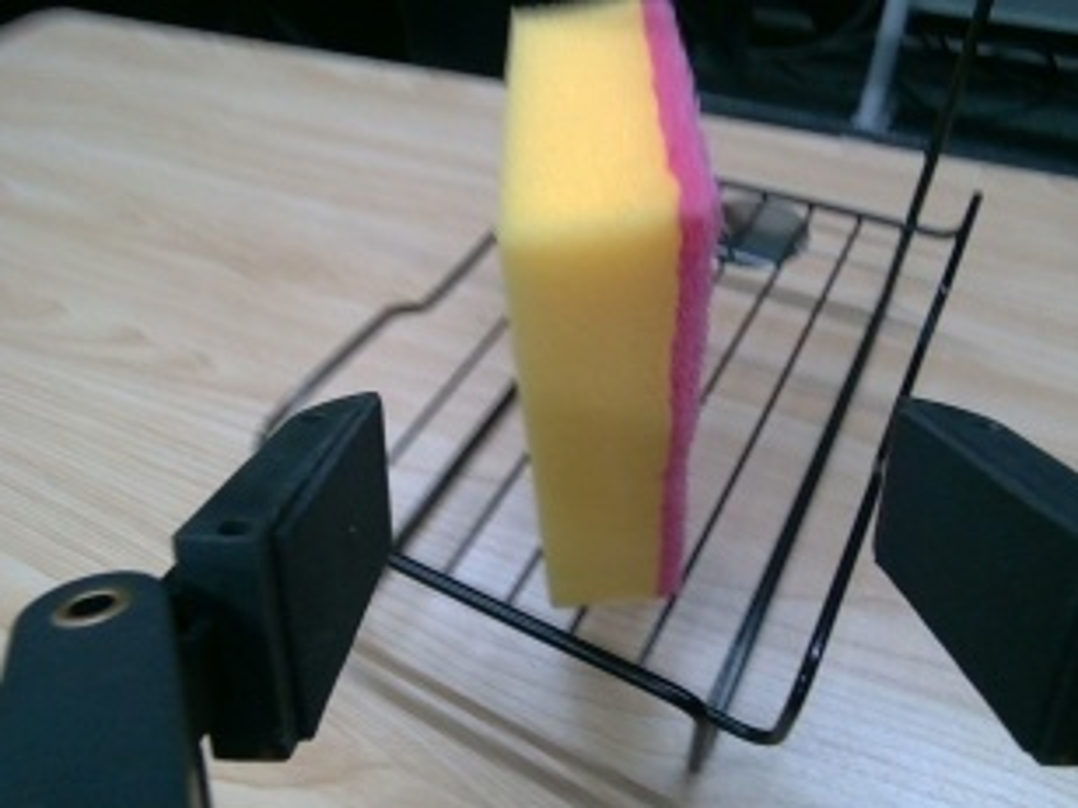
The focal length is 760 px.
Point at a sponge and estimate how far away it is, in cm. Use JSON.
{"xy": [607, 229], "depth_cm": 10.0}
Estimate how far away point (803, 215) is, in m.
0.329
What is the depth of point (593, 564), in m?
0.163
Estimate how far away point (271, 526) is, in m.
0.071
